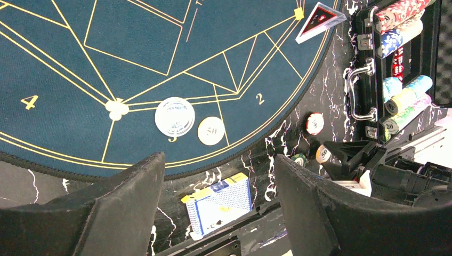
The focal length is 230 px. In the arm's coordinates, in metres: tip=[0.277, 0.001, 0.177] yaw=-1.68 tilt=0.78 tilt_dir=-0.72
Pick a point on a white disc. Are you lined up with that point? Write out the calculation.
White disc: at (211, 128)
Where the gripper would land if lowered straight down: (156, 115)
Offset right in the picture ≈ 0.074 m
Offset up in the picture ≈ -0.024 m
Picture right, in the arm's axes = (cos(yaw), sin(yaw)) = (cos(-1.68), sin(-1.68)) = (-0.109, -0.994)
Picture up, in the arm's axes = (-sin(yaw), cos(yaw)) = (0.994, -0.109)
Move = offset right * picture right + offset up * picture up = 0.074 * (-0.109, -0.994) + (-0.024) * (0.994, -0.109) = (-0.032, -0.071) m
Target = tip + move = (0.277, 0.001) + (-0.032, -0.071) = (0.245, -0.070) m
Distance to move = sqrt((-0.032)^2 + (-0.071)^2) = 0.078 m
Lined up (within 0.02 m)? 0.078 >= 0.02, so no
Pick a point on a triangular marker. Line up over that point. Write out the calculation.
Triangular marker: at (325, 18)
Where the gripper would land if lowered straight down: (156, 115)
Offset right in the picture ≈ 0.247 m
Offset up in the picture ≈ 0.129 m
Picture right, in the arm's axes = (cos(yaw), sin(yaw)) = (cos(-1.68), sin(-1.68)) = (-0.109, -0.994)
Picture up, in the arm's axes = (-sin(yaw), cos(yaw)) = (0.994, -0.109)
Move = offset right * picture right + offset up * picture up = 0.247 * (-0.109, -0.994) + 0.129 * (0.994, -0.109) = (0.101, -0.260) m
Target = tip + move = (0.277, 0.001) + (0.101, -0.260) = (0.378, -0.259) m
Distance to move = sqrt(0.101^2 + (-0.260)^2) = 0.279 m
Already lined up (within 0.02 m)? 0.279 >= 0.02, so no
